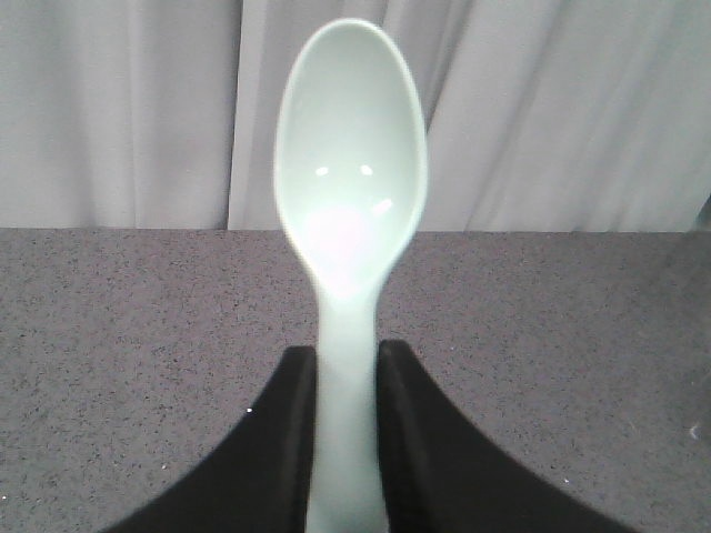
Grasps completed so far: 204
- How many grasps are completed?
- 204 grasps
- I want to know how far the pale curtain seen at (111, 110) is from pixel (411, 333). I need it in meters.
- Roughly 0.394 m.
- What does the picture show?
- A pale green spoon is held upright between dark gripper fingers in front of a speckled grey surface and a pale curtain.
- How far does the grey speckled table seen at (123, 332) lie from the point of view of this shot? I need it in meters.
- Roughly 0.543 m.
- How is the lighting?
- The lighting is soft and even, with small bright reflections.
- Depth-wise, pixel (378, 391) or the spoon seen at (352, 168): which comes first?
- Pixel (378, 391).
